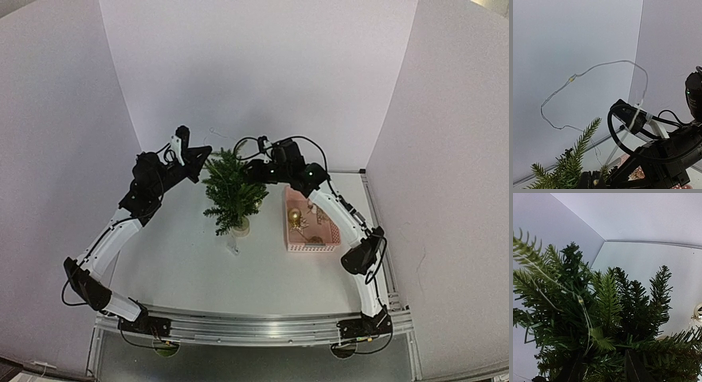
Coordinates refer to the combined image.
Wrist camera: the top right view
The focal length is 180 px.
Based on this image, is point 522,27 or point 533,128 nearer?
point 522,27

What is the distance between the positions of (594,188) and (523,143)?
537 millimetres

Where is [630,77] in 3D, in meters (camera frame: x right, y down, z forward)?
(0.118, -0.083, 0.885)

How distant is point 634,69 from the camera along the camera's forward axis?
0.878 metres

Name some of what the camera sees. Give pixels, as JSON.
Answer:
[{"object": "thin light wire", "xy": [603, 64]}]

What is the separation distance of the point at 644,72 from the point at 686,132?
637 mm

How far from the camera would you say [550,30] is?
1.524 ft

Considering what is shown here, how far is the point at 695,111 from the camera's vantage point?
226 mm

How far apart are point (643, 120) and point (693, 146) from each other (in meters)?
0.077

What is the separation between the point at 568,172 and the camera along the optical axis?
199 millimetres

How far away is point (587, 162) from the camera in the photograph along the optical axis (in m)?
0.708

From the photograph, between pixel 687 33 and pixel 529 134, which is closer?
pixel 529 134

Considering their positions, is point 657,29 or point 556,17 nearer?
point 556,17

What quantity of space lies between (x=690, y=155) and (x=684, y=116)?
0.602 metres

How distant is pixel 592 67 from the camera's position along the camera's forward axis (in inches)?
25.54

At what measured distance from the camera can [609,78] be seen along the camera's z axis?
751 mm

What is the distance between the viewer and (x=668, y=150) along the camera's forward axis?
203 mm

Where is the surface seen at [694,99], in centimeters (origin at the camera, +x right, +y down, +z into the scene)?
(11.6, 0.8, 21.8)
